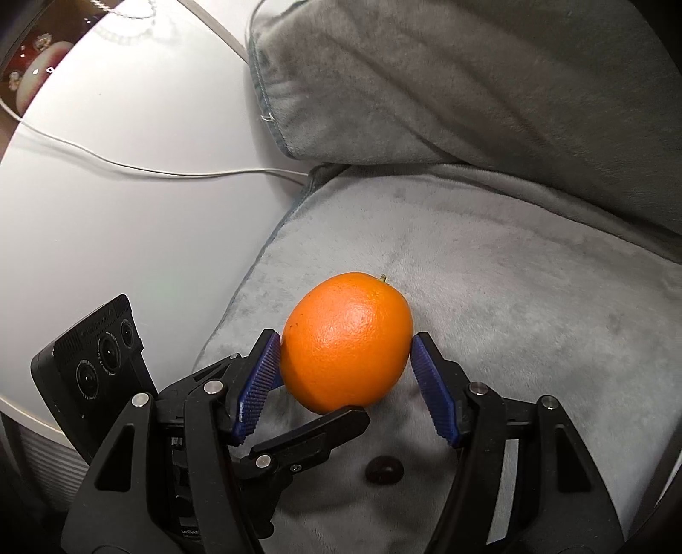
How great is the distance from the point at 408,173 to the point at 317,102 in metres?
0.114

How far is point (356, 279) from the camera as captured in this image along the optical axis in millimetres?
116

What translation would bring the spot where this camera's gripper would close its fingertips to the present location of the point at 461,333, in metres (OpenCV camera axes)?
(0.074, 0.005, 0.021)

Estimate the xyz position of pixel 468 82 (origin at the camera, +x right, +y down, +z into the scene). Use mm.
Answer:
(74, -109, 111)

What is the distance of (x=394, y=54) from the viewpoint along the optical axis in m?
0.127

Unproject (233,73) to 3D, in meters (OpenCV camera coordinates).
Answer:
(-0.126, -0.226, 0.222)

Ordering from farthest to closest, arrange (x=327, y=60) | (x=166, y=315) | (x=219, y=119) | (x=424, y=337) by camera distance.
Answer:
(x=166, y=315) > (x=219, y=119) > (x=327, y=60) > (x=424, y=337)

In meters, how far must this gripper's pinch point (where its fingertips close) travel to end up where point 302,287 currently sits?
0.130

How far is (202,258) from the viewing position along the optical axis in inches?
11.20

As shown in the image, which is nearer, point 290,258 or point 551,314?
point 551,314

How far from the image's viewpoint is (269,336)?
10.6cm

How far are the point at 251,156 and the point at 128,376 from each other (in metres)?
0.265

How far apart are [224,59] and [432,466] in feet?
1.366

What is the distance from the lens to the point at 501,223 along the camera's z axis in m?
0.166

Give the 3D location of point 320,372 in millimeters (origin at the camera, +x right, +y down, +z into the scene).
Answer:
(-9, 43, 103)

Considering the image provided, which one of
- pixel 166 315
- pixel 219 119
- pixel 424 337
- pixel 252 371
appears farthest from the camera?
pixel 166 315

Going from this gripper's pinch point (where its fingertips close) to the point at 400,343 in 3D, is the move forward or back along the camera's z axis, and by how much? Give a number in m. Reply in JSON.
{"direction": "back", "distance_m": 0.022}

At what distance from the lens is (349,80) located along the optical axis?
18.0cm

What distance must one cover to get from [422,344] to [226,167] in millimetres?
278

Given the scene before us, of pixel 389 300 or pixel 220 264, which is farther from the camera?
pixel 220 264

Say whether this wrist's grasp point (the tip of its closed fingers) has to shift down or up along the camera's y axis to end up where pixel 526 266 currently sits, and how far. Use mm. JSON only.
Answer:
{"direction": "up", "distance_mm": 38}

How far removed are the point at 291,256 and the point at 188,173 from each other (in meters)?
0.153

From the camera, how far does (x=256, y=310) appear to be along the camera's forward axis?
0.278 meters

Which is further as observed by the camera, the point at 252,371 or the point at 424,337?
the point at 424,337

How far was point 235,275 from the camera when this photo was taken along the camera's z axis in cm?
31.7

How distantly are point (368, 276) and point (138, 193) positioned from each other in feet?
0.860

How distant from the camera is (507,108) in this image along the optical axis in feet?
0.355
